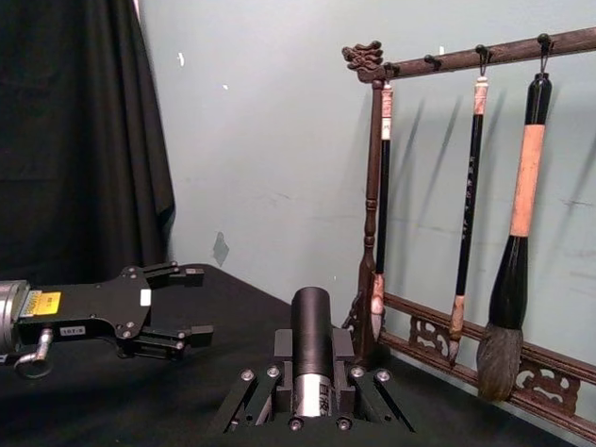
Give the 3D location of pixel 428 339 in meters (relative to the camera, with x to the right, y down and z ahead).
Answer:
(0.130, 0.116, 0.369)

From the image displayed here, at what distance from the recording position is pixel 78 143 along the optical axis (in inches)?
35.40

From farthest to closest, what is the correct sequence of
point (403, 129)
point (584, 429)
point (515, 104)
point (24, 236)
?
point (24, 236) > point (403, 129) > point (515, 104) > point (584, 429)

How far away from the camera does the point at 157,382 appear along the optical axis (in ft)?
1.369

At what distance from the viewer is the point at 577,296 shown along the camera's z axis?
318mm

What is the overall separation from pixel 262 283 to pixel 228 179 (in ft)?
0.708

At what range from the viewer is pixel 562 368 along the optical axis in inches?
11.08

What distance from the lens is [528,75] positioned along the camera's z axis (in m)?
0.324

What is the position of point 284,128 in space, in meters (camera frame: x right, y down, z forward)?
(-0.022, -0.150, 0.589)

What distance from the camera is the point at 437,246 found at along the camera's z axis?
0.414m

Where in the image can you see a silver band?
(311, 395)

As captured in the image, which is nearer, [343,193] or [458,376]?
[458,376]

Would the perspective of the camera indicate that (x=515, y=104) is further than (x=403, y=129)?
No

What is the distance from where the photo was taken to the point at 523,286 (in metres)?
0.281

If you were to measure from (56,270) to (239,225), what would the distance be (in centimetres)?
52.2

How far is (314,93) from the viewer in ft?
1.735

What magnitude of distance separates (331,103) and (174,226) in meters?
0.614

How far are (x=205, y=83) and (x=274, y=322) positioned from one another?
0.501m
